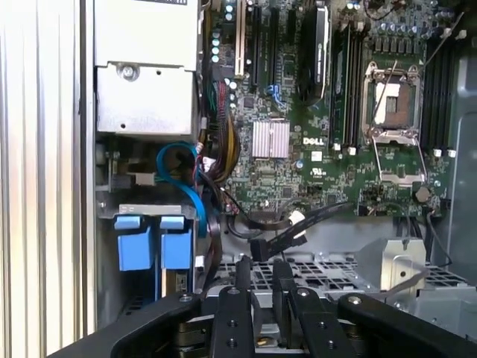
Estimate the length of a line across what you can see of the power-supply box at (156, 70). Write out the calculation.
Physical size ≈ 6.6 cm
Edge pixels: (97, 70), (198, 70)
Apparent size = 198 − 97 = 101 px
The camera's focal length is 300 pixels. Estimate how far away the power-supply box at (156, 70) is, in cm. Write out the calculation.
Distance = focal length × physical size ÷ apparent size = 300 × 6.6 ÷ 101 = 19.6 cm
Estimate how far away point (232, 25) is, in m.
0.33
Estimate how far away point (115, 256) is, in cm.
25.9
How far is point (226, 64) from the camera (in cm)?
33.7
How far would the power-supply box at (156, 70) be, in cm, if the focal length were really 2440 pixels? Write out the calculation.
Distance = focal length × physical size ÷ apparent size = 2440 × 6.6 ÷ 101 = 159.4 cm
